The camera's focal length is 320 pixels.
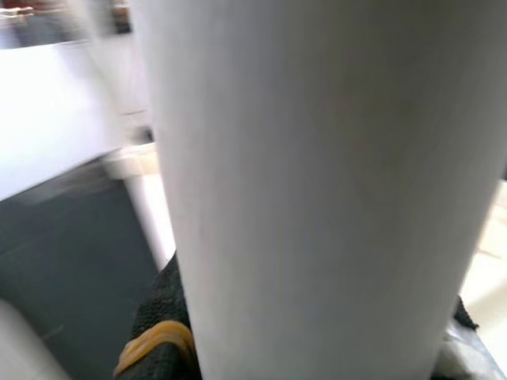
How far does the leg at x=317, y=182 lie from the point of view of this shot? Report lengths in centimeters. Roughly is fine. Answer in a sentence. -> The distance between the camera and the leg at x=317, y=182 comes out to 5 cm.
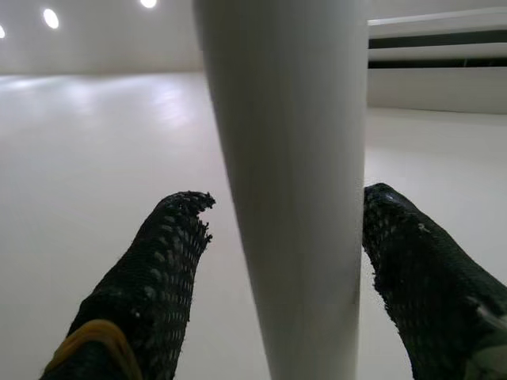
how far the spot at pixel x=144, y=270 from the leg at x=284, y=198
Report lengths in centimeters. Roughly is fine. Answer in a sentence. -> Taking depth into account, the spot at pixel x=144, y=270 and the leg at x=284, y=198 are 3 cm apart.
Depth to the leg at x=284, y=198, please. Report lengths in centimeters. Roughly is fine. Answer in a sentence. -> The z-distance from the camera to the leg at x=284, y=198 is 7 cm.
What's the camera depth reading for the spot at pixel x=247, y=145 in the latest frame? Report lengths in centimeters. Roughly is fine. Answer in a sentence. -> The range from the camera to the spot at pixel x=247, y=145 in the latest frame is 6 cm.
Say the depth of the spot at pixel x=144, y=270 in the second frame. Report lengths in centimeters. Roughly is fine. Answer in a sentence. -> The distance between the camera and the spot at pixel x=144, y=270 in the second frame comes out to 6 cm.
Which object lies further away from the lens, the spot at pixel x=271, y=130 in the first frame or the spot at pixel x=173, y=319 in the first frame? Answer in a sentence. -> Between the spot at pixel x=271, y=130 in the first frame and the spot at pixel x=173, y=319 in the first frame, the greater distance from the camera belongs to the spot at pixel x=173, y=319 in the first frame.
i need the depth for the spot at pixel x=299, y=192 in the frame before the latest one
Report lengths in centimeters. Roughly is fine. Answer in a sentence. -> The picture puts the spot at pixel x=299, y=192 in the frame before the latest one at a depth of 5 cm.
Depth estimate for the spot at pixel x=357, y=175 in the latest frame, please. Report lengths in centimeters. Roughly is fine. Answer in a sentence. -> The distance from the camera to the spot at pixel x=357, y=175 in the latest frame is 7 cm.
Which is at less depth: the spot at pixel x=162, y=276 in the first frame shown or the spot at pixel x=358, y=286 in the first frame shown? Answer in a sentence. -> The nearer to the camera, of the spot at pixel x=162, y=276 in the first frame shown and the spot at pixel x=358, y=286 in the first frame shown, is the spot at pixel x=358, y=286 in the first frame shown.
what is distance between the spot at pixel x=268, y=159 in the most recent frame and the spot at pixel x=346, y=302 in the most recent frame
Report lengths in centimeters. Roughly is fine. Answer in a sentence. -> From the spot at pixel x=268, y=159 in the most recent frame to the spot at pixel x=346, y=302 in the most recent frame it is 5 cm.
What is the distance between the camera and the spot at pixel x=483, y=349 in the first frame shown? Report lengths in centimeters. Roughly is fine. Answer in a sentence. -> The spot at pixel x=483, y=349 in the first frame shown is at a depth of 6 cm.
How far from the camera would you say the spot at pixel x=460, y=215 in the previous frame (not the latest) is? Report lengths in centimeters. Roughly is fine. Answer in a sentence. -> The camera sees the spot at pixel x=460, y=215 in the previous frame (not the latest) at a depth of 5 cm.
